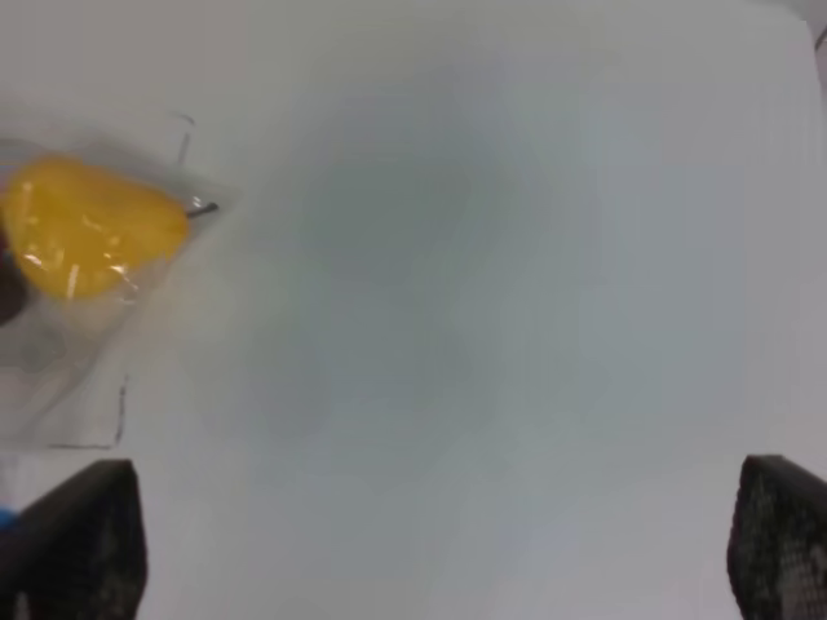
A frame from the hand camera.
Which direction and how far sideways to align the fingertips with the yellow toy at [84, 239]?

It comes to 0.170 m to the left.

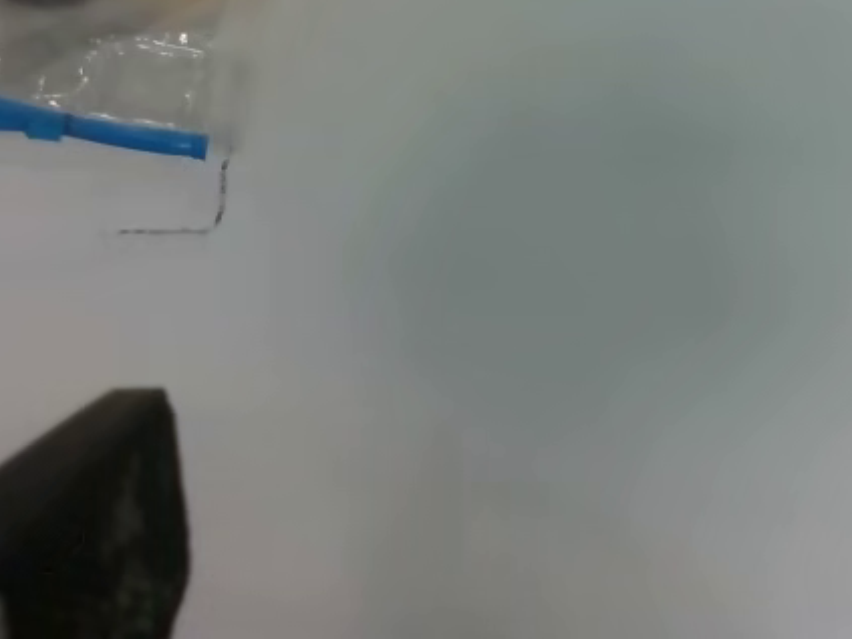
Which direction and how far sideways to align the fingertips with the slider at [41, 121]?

It comes to 0.197 m to the left.

